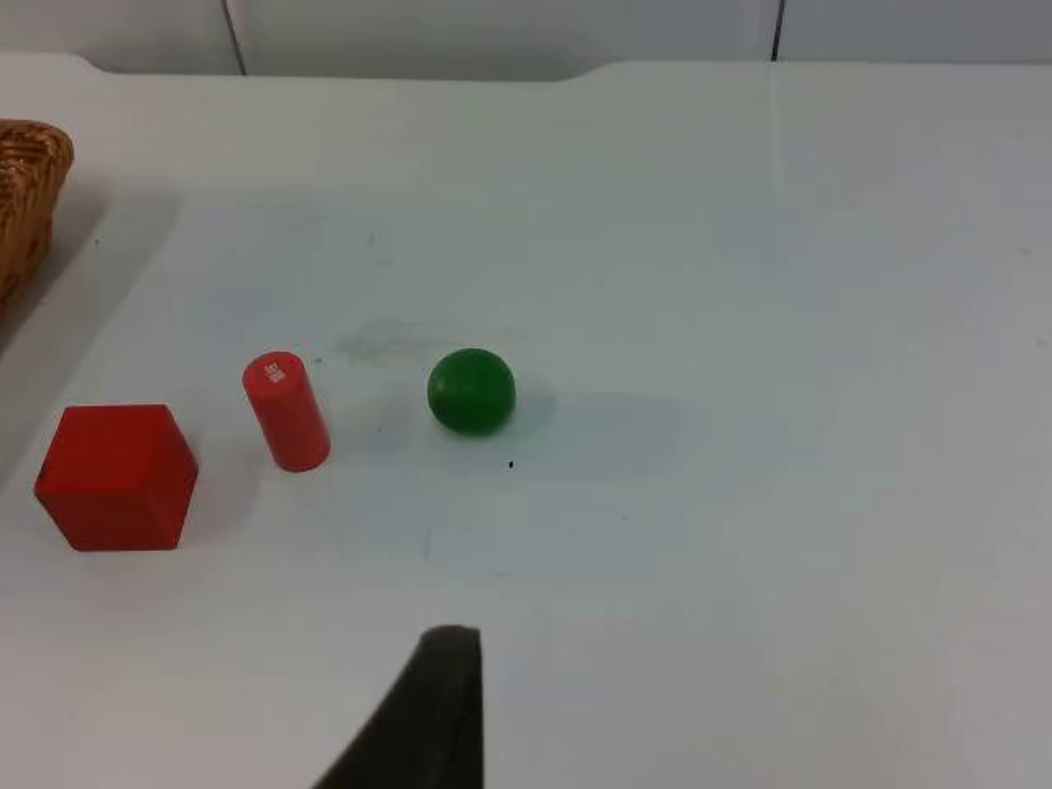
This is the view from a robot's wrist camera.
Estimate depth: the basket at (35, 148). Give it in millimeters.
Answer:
589 mm
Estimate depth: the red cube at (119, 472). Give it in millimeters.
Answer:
446 mm
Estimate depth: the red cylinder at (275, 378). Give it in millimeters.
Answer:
466 mm
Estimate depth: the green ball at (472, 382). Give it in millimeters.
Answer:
494 mm
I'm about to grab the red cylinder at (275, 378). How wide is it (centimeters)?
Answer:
2.7 cm
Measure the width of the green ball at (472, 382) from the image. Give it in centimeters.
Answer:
4.4 cm
